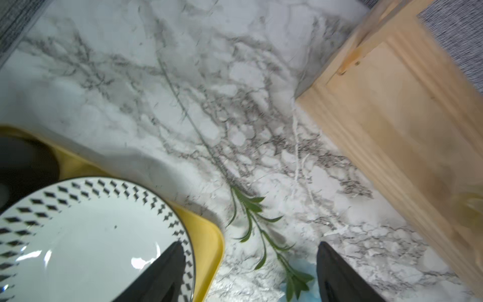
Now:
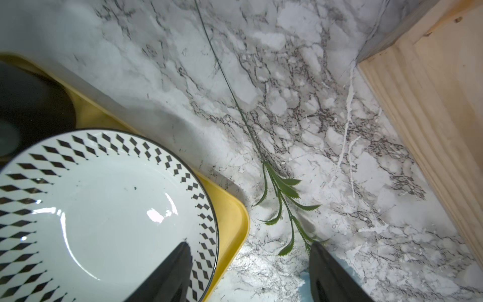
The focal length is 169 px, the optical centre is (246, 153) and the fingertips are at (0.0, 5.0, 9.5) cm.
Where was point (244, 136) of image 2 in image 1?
[213, 166]
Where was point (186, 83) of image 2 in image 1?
[159, 129]
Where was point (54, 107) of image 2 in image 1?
[40, 165]
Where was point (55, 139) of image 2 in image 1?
[42, 191]
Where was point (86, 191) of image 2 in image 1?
[68, 237]
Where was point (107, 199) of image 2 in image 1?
[87, 242]
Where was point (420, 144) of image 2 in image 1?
[354, 153]
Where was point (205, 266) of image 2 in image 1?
[185, 291]
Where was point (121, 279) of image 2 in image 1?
out of view
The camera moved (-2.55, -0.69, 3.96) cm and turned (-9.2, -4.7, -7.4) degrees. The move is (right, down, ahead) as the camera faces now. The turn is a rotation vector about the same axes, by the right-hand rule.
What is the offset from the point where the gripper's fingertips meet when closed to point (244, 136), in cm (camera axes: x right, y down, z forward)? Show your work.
In image 1: (213, 166)
Lens distortion: small
Corrected for the turn = (213, 166) rotated by (9.2, 4.7, 7.4) degrees = (227, 135)
Disparity in x = 227 − 244 = -17 px
Pixels from centre = 227 − 246 = -19 px
Depth = (focal length × move right − pixels from centre × move ahead) / disparity = (169 × (-2.55) − (-19) × 3.96) / (-17) = (-430.95 − (-75.24)) / (-17) = -355.71 / (-17) = 20.9 cm
Right of the camera = (x − centre x) × depth / focal length = (244 − 246) × 20.9 / 169 = -0.2 cm
Down from the camera = (y − centre y) × depth / focal length = (136 − 153) × 20.9 / 169 = -2.1 cm
From the fingertips = (right, down, depth) − fingertips = (-0.2, -2.1, 20.9) − (0.0, 5.0, 9.5) = (-0.2, -7.1, 11.4) cm
Between the fingers? no
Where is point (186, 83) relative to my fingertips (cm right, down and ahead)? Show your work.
In image 1: (159, 129)
Lens distortion: small
Corrected for the turn = (159, 129) rotated by (9.2, 4.7, 7.4) degrees = (178, 92)
Disparity in y = 92 − 83 = 9 px, too small to triangulate
Estimated depth ≈ 19.1 cm
Right of the camera ≈ -6.8 cm
Down from the camera ≈ -7.5 cm
From the fingertips = (right, down, depth) − fingertips = (-6.8, -7.5, 19.1) − (0.0, 5.0, 9.5) = (-6.8, -12.5, 9.6) cm
Between the fingers? no
